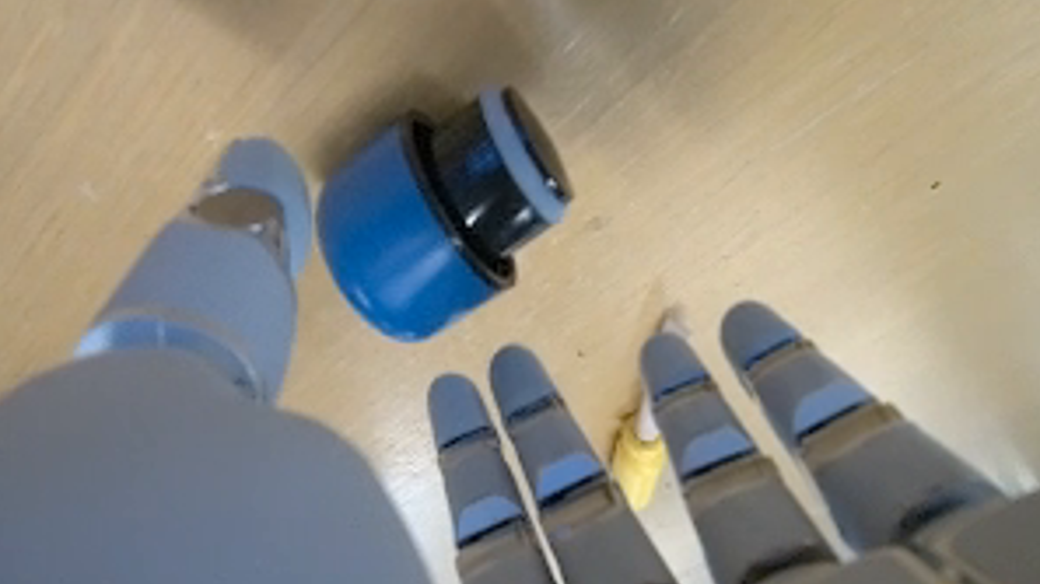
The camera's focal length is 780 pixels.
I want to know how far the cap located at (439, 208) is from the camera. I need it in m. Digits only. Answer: 0.168
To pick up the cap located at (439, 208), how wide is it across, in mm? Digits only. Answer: 56
